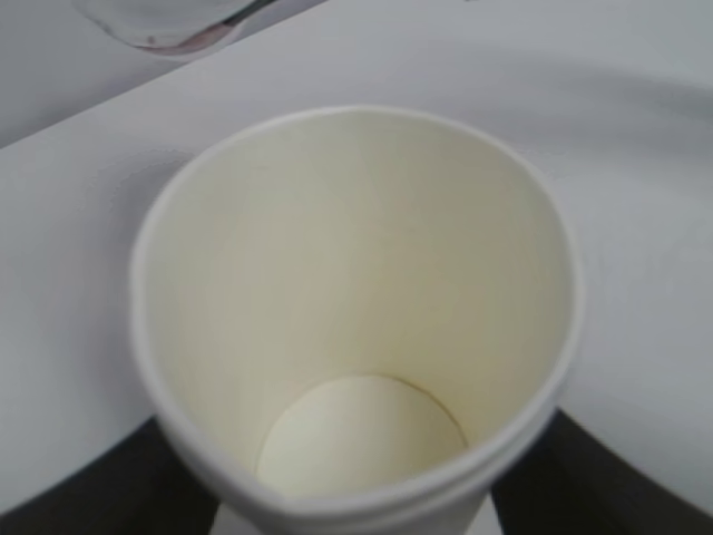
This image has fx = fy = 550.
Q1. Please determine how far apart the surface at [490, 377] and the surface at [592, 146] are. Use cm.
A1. 25.5 cm

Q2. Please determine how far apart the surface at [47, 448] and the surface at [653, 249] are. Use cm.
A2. 26.0 cm

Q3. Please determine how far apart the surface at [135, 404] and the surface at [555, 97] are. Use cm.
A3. 32.9 cm

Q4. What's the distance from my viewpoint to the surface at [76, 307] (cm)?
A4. 23.6 cm

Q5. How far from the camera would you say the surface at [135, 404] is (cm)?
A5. 19.9 cm

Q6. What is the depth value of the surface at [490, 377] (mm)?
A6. 120 mm

